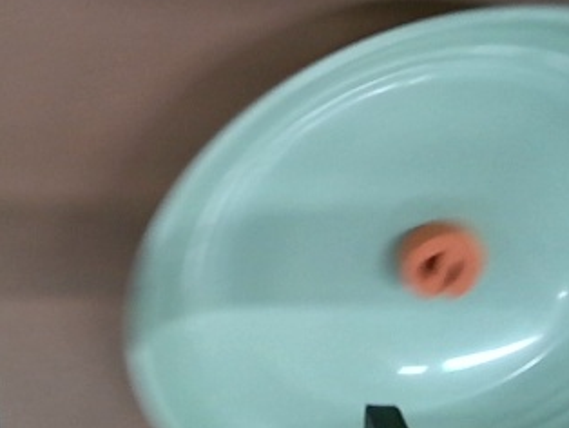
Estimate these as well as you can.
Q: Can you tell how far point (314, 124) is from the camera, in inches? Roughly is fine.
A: 8 inches
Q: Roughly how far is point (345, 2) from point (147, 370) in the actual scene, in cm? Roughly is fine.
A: 12 centimetres
